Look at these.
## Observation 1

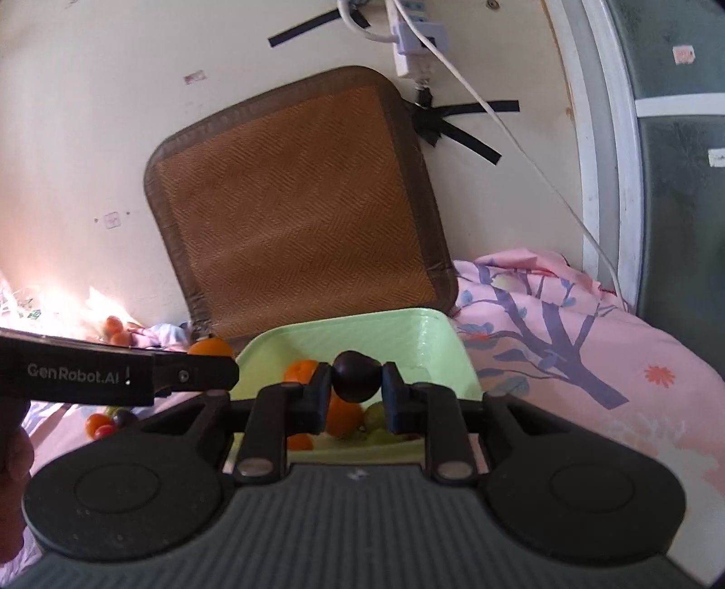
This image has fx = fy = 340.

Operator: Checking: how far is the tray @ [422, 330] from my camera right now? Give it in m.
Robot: 0.290
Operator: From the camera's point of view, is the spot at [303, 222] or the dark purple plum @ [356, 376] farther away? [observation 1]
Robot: spot at [303, 222]
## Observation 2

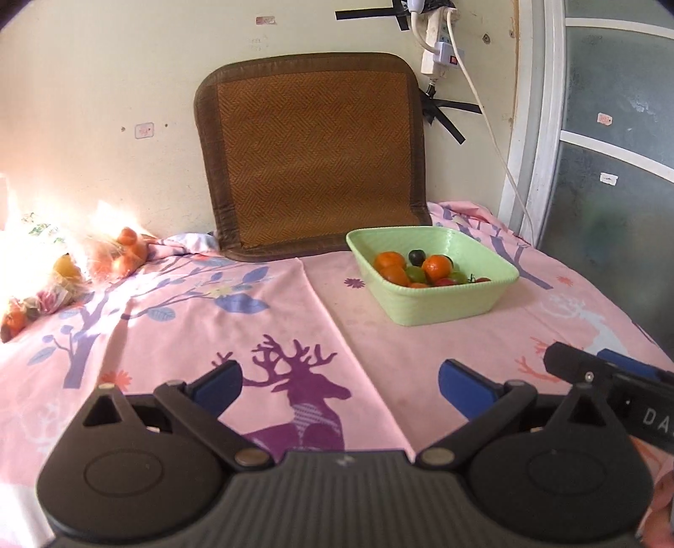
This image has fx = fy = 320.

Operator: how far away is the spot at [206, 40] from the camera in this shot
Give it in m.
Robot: 0.338
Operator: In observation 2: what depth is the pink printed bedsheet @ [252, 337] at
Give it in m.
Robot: 0.294
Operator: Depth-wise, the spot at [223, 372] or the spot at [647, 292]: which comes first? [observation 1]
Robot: spot at [223, 372]
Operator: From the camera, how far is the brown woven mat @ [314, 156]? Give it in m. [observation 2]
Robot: 0.486
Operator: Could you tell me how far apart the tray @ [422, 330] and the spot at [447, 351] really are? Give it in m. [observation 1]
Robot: 0.050
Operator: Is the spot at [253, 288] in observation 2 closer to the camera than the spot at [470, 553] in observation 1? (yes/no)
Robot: no
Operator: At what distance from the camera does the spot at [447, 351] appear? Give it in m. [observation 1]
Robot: 0.241
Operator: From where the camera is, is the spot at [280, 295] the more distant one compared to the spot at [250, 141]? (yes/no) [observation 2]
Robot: no
